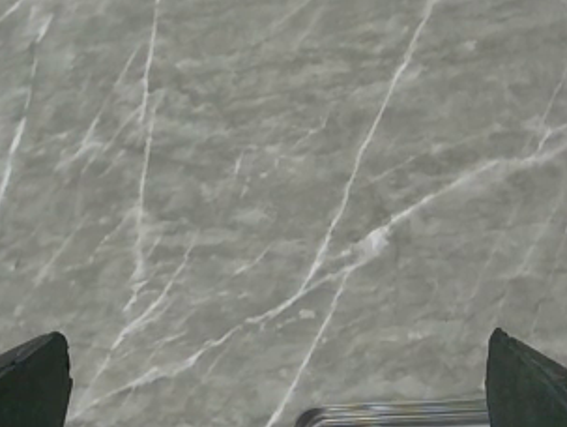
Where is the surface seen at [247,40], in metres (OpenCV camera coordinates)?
(-0.024, -0.119, 0.518)

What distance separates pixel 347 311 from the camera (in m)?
0.379

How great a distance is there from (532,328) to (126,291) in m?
0.227

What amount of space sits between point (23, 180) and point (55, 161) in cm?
2.5

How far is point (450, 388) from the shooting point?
0.341 metres

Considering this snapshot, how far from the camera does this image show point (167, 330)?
406mm

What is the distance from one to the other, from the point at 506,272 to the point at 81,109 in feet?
1.050

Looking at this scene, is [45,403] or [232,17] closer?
[45,403]

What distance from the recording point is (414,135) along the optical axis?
0.430 metres

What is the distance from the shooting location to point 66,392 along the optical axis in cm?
14.9

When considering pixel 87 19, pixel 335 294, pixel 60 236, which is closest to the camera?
pixel 335 294

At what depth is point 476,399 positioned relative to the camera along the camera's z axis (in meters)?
0.333

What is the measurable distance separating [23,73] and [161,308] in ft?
0.851

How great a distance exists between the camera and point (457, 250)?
1.249ft

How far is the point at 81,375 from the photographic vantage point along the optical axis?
1.330ft

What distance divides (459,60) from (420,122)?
0.167 feet

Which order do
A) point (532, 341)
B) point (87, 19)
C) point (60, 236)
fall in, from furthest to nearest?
point (87, 19) > point (60, 236) > point (532, 341)

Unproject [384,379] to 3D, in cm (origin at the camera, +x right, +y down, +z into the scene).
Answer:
(4.9, 8.1, 35.3)

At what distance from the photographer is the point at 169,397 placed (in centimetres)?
38.2

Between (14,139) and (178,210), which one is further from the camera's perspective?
(14,139)

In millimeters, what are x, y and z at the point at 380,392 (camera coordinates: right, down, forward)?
(47, 87, 350)

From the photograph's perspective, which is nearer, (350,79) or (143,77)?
(350,79)

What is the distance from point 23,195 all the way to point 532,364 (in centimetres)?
43.9
